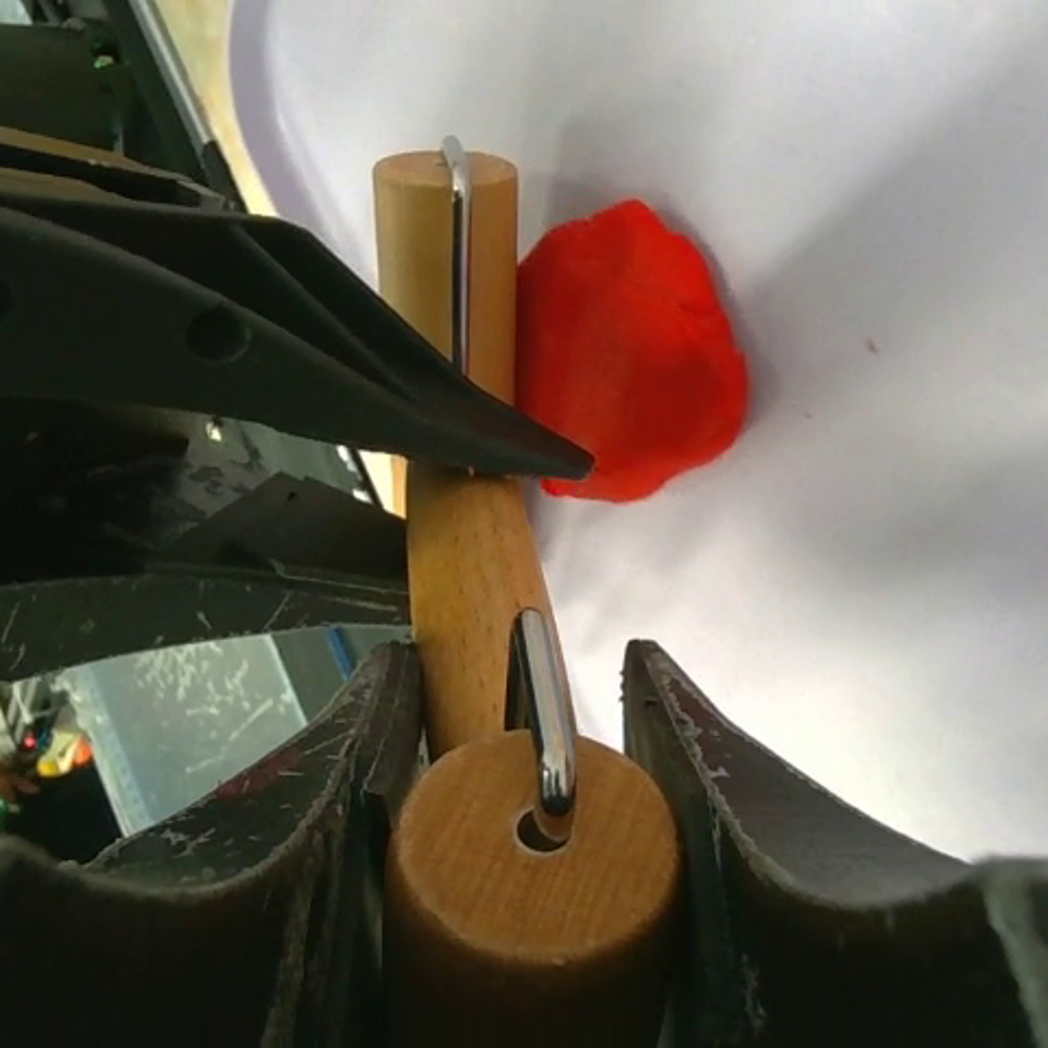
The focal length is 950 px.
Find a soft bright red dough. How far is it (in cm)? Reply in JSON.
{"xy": [632, 380], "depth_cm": 19.2}
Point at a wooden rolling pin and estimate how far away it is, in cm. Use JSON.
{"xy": [529, 915], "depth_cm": 8.3}
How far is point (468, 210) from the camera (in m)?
0.174
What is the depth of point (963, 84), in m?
0.143
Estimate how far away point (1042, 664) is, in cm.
15.8
